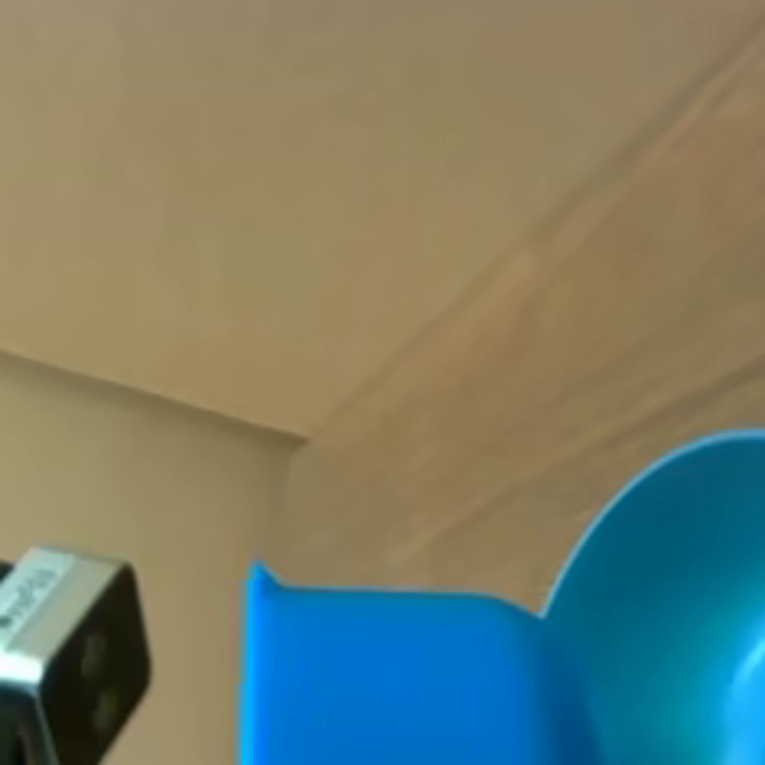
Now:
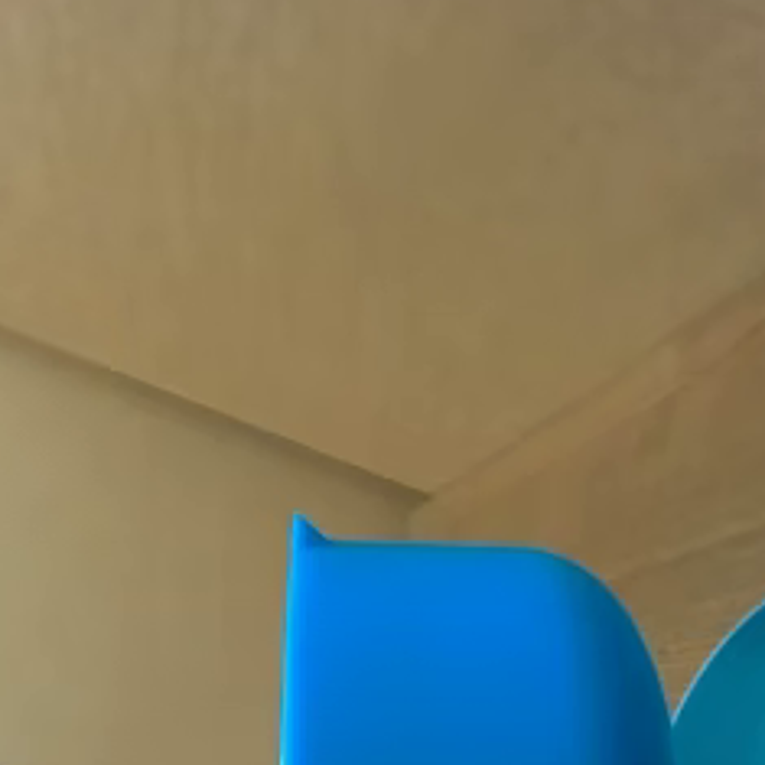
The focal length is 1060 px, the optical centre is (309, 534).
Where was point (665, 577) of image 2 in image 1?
[537, 494]
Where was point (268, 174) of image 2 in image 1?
[63, 87]
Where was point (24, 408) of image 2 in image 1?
out of view
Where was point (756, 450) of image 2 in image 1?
[619, 345]
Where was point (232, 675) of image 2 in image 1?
hidden
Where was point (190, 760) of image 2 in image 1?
hidden
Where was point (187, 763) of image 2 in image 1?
hidden
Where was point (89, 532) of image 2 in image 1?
out of view
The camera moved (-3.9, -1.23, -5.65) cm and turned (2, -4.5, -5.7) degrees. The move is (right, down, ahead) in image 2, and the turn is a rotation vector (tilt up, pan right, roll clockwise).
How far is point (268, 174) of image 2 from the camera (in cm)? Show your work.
Same point in image 1: (63, 87)
Lens distortion: small
With the camera's turn undone = (63, 87) rotated by (-2, 4.5, 5.7) degrees = (194, 118)
Parallax in x = 194 - 268 = -74 px
Pixels from centre = 194 - 309 = -115 px
Depth = (focal length * move right - pixels from centre * move ahead) / parallax = (1060 * (-3.9) - (-115) * (-5.65)) / (-74) = (-4134 - 649.75) / (-74) = -4783.75 / (-74) = 64.6 cm
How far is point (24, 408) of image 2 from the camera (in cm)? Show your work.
Same point in image 1: out of view, so can't triangulate
Estimated depth: about 104.7 cm
